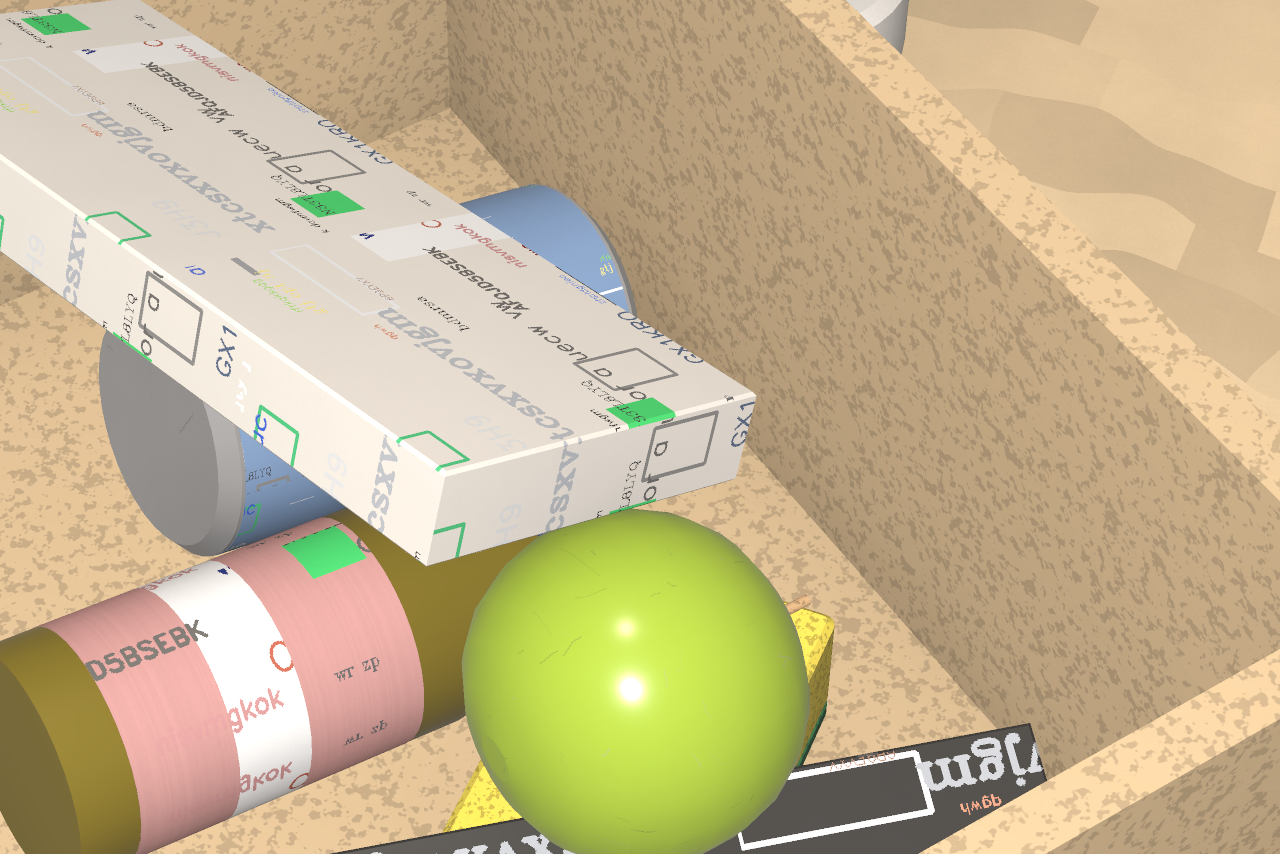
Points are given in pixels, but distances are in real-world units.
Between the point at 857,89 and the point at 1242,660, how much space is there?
0.161 meters

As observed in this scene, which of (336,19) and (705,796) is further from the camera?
(336,19)

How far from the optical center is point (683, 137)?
891 millimetres

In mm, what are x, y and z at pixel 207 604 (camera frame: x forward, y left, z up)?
(779, 99, -41)

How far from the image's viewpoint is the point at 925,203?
0.792 meters

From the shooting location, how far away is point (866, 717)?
0.881 meters

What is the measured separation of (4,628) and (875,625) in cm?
23.0

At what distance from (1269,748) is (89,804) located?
0.849 feet

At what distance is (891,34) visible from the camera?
102.2 centimetres

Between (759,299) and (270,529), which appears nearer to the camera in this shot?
(270,529)

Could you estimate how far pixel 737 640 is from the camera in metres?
0.708

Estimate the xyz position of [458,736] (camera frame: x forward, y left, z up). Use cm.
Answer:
(87.5, 4.7, -8.0)

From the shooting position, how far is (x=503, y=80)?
98.0cm

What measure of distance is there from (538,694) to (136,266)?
13.3 cm

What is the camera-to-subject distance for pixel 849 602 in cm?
90.5

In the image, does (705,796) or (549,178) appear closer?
(705,796)

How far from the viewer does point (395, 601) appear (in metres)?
0.792
